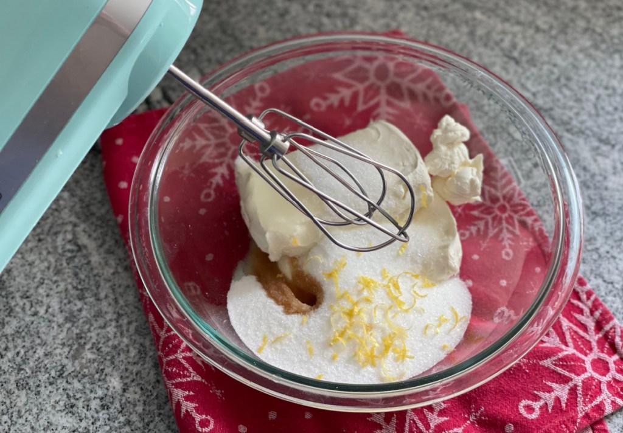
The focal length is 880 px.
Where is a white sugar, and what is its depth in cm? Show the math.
Position in the image: (322, 322)
Edge pixels: (238, 334), (466, 287)
Span in the image = √((466 − 238)² + (334 − 287)²) = 233 px
True span ≈ 12.5 cm
Depth = focal length × true span ÷ span in the image = 880 × 12.5 ÷ 233 = 47.2 cm
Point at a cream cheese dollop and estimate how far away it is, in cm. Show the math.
Position in the image: (294, 224)
Edge pixels: (246, 222), (420, 156)
Span in the image = √((420 − 246)² + (222 − 156)²) = 186 px
True span ≈ 10.4 cm
Depth = focal length × true span ÷ span in the image = 880 × 10.4 ÷ 186 = 49.2 cm
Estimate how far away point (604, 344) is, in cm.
48.6
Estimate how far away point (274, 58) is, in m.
0.525
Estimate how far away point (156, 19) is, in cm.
39.0
